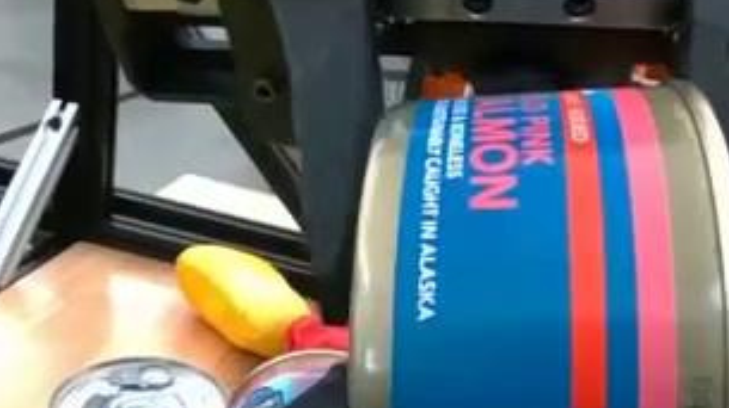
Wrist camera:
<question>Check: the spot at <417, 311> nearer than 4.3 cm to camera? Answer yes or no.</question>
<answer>No</answer>
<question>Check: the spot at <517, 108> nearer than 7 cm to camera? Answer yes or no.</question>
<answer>No</answer>
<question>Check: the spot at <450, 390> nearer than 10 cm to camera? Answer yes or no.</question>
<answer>Yes</answer>
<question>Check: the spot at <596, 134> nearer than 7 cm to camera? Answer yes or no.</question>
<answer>No</answer>
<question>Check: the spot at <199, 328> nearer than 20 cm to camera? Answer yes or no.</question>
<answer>No</answer>
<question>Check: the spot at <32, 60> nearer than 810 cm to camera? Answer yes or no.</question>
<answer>Yes</answer>
